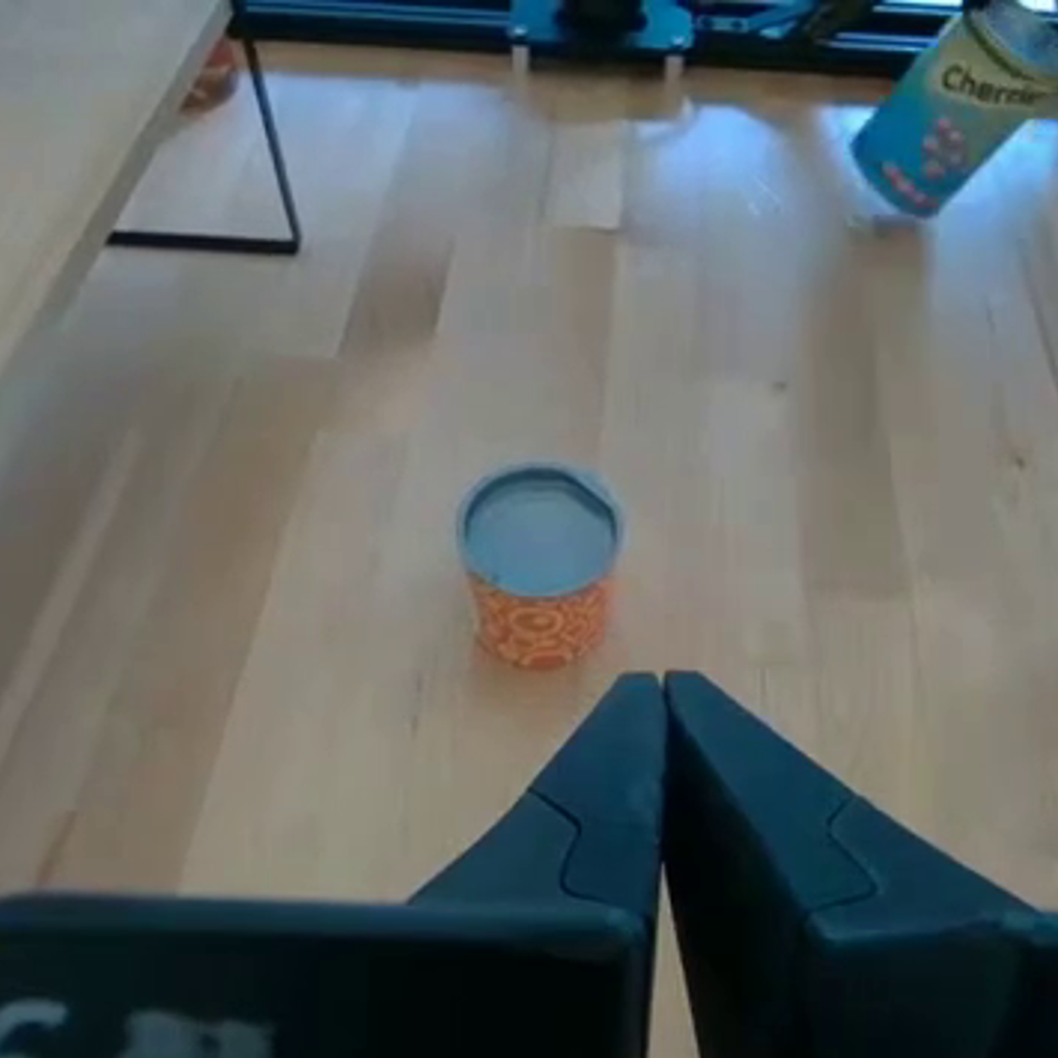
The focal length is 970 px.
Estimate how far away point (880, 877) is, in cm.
6.1
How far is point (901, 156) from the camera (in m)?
0.54
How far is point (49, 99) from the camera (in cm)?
37.4
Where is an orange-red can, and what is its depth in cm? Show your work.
Location: (543, 567)
Edge pixels: (539, 466), (539, 669)
Size in pixels = 669 - 466 = 203 px
True size ≈ 8.3 cm
Distance from the camera = focal length × true size / size in pixels = 970 × 8.3 / 203 = 39.7 cm
